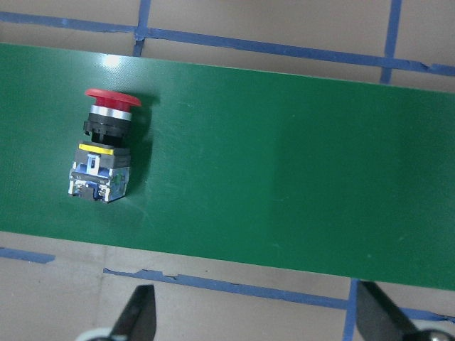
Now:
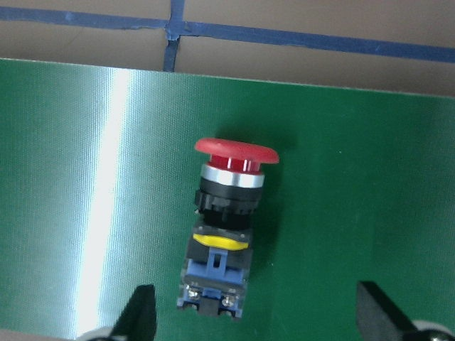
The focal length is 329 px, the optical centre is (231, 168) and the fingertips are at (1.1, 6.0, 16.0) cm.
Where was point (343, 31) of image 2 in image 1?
[260, 38]
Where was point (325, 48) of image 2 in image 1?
[248, 50]
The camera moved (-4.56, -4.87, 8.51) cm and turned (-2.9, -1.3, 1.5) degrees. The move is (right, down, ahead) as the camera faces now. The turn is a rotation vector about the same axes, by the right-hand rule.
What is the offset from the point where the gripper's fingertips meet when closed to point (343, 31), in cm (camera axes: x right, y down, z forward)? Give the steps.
Match in image 1: (260, 38)
Lens distortion: small
With the camera's turn undone = (260, 38) rotated by (2.9, 1.3, -1.5) degrees = (265, 17)
Disparity in x = 265 - 343 = -78 px
Pixels from centre = 265 - 231 = 34 px
Depth = (focal length * move right - pixels from centre * move ahead) / disparity = (329 * (-4.56) - 34 * 8.51) / (-78) = (-1500.24 - 289.34) / (-78) = -1789.58 / (-78) = 22.9 cm
Right of the camera = (x - centre x) * depth / focal length = (343 - 231) * 22.9 / 329 = 7.8 cm
Down from the camera = (y - centre y) * depth / focal length = (31 - 168) * 22.9 / 329 = -9.5 cm
Offset = (right, down, depth) - fingertips = (7.8, -9.5, 22.9) - (1.1, 6.0, 16.0) = (6.7, -15.5, 6.9) cm
If I closed now, would that point be between the fingertips? no
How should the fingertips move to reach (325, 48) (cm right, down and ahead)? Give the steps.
Match in image 1: (248, 50)
Lens distortion: small
With the camera's turn undone = (248, 50) rotated by (2.9, 1.3, -1.5) degrees = (253, 30)
Disparity in x = 253 - 325 = -72 px
Pixels from centre = 253 - 231 = 22 px
Depth = (focal length * move right - pixels from centre * move ahead) / disparity = (329 * (-4.56) - 22 * 8.51) / (-72) = (-1500.24 - 187.22) / (-72) = -1687.46 / (-72) = 23.4 cm
Right of the camera = (x - centre x) * depth / focal length = (325 - 231) * 23.4 / 329 = 6.7 cm
Down from the camera = (y - centre y) * depth / focal length = (48 - 168) * 23.4 / 329 = -8.5 cm
Offset = (right, down, depth) - fingertips = (6.7, -8.5, 23.4) - (1.1, 6.0, 16.0) = (5.6, -14.5, 7.4) cm
If I closed now, would that point be between the fingertips? no
